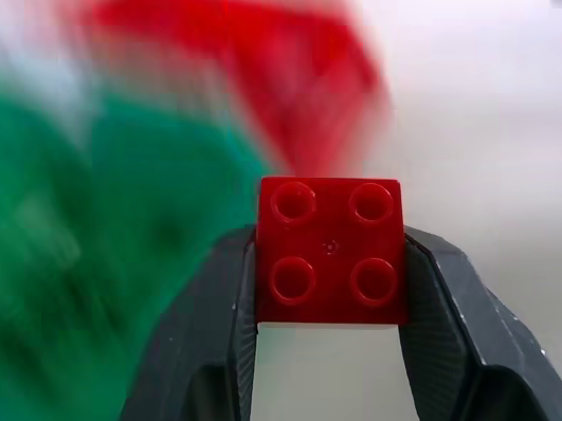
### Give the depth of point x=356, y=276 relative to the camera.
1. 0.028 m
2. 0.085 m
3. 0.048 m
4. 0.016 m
2

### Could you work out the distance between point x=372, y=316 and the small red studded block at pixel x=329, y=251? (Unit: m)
0.016 m

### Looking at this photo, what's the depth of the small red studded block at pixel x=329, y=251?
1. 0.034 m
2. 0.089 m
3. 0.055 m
2

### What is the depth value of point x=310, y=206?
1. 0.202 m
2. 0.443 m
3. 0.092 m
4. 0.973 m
3

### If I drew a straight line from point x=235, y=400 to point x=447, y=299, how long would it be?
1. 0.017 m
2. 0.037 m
2

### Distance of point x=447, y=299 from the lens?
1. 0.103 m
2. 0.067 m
2

